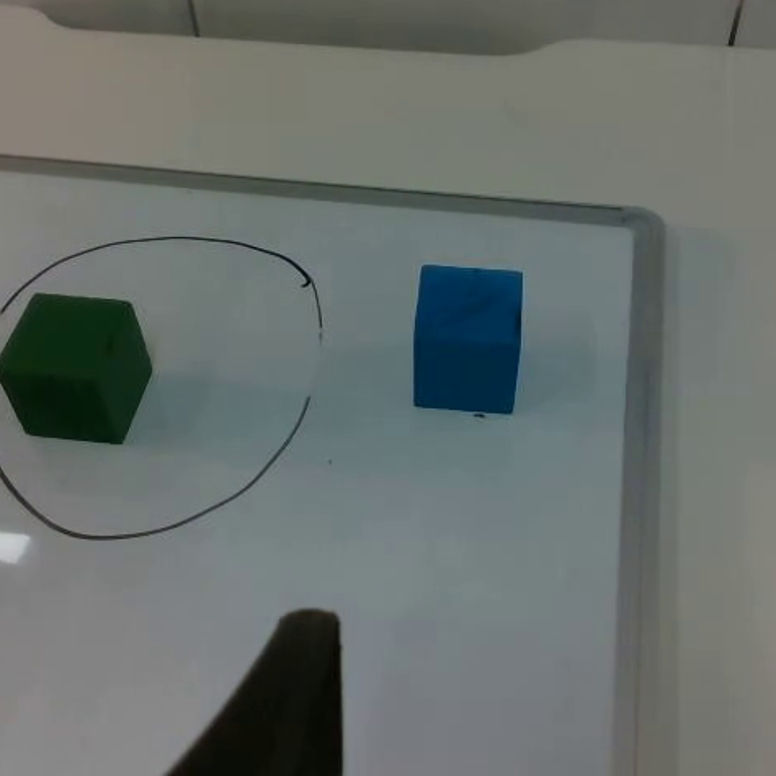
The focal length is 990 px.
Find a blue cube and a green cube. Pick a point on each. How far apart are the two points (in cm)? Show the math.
Blue cube: pixel (469, 309), depth ≈ 45.4 cm
Green cube: pixel (74, 366), depth ≈ 44.2 cm
Offset across the image ≈ 17.8 cm
Depth offset = 45.4 - 44.2 = 1.2 cm
Straight-line distance = √(offset across the image² + depth offset²) = √(17.8² + 1.2²) = 17.8 cm
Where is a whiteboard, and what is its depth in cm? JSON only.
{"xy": [469, 543], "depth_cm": 43.3}
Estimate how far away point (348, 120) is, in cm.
65.6
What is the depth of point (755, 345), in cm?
50.7
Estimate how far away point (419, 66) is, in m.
0.696
